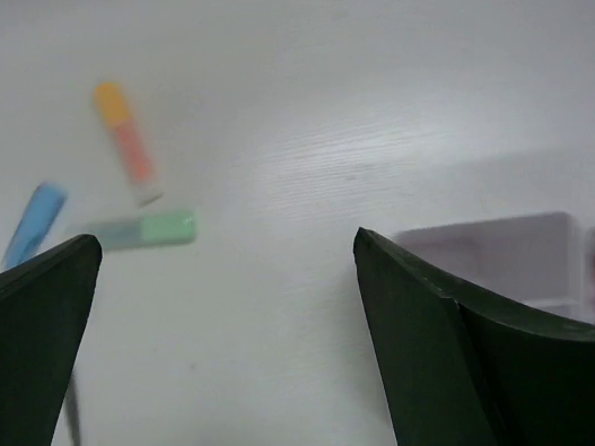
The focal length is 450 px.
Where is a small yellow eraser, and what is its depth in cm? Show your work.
Position in the image: (115, 112)
Opposite edges: (99, 109), (124, 97)
Apparent size = sqrt((124 - 99)**2 + (109 - 97)**2) = 28 px
Physical size ~ 2.7 cm
Depth = focal length * physical size / apparent size = 450 * 2.7 / 28 = 43.4 cm
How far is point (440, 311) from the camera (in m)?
0.085
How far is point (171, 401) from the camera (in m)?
0.360
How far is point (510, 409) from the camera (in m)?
0.064
